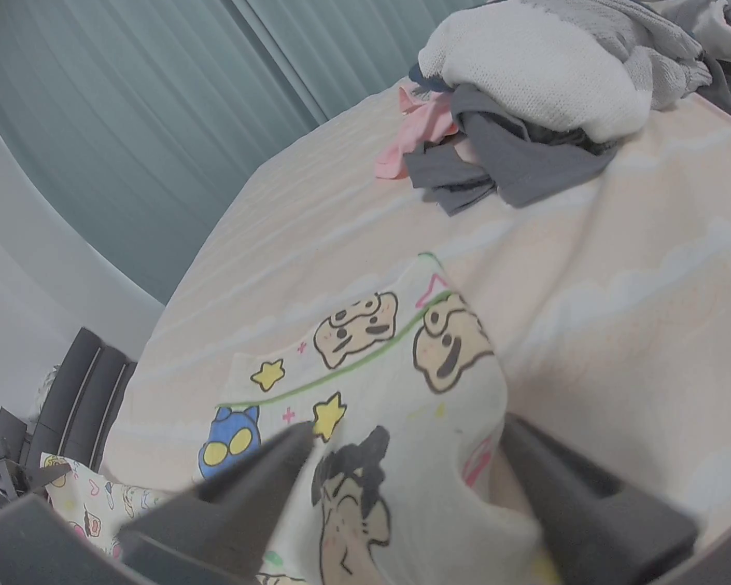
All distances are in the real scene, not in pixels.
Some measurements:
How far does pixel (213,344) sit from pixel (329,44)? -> 116.6 cm
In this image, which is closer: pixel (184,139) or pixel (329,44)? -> pixel (329,44)
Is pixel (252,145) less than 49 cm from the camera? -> no
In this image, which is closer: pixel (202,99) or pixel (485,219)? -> pixel (485,219)
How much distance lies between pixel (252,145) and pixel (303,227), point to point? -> 112.6 cm
